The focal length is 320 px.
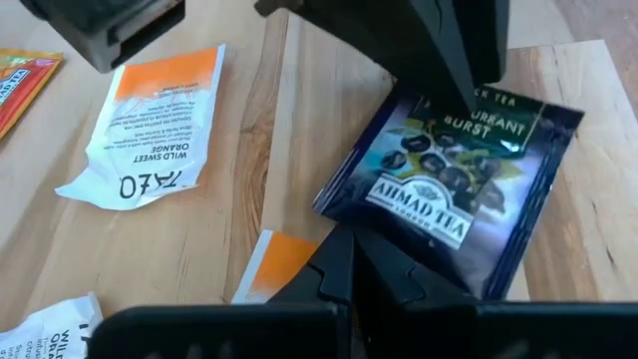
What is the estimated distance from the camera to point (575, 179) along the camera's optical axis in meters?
0.106

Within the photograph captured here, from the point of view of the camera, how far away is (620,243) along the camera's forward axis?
9.7 cm

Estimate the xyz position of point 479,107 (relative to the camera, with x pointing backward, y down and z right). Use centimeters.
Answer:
(-11.9, -2.7, 5.7)

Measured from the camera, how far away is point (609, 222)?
3.93 inches

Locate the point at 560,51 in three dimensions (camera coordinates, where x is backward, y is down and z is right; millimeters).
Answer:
(-124, -50, 91)

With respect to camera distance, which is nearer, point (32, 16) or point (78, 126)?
point (78, 126)

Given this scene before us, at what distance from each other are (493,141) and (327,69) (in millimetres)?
73

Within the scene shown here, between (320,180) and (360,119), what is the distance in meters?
0.030

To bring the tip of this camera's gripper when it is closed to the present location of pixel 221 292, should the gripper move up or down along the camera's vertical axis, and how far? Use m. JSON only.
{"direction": "down", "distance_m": 0.021}

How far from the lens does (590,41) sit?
12.4 centimetres

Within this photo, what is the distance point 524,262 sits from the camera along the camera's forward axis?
0.100 m

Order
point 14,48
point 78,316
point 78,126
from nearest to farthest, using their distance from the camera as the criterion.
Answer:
point 78,316
point 78,126
point 14,48

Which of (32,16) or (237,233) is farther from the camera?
(32,16)

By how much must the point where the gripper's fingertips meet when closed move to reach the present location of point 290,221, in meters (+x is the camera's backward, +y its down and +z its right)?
(-0.008, -0.003, -0.023)

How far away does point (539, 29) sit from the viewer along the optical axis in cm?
13.0

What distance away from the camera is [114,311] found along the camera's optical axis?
11.6cm

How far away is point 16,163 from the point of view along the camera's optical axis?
0.151 m

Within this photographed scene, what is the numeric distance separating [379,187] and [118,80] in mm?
139

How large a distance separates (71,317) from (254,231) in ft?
0.240

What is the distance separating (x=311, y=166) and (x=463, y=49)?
0.064 metres

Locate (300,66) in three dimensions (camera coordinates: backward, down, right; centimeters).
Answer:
(-14.3, -5.0, -1.1)

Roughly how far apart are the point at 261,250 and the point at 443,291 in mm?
70

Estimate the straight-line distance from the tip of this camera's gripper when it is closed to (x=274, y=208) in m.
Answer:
0.033

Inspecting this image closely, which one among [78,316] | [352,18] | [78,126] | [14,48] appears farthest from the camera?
[14,48]

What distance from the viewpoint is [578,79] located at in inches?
4.68

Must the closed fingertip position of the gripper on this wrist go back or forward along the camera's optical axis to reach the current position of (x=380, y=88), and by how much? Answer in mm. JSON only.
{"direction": "forward", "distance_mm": 23}

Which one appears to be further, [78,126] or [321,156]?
[78,126]
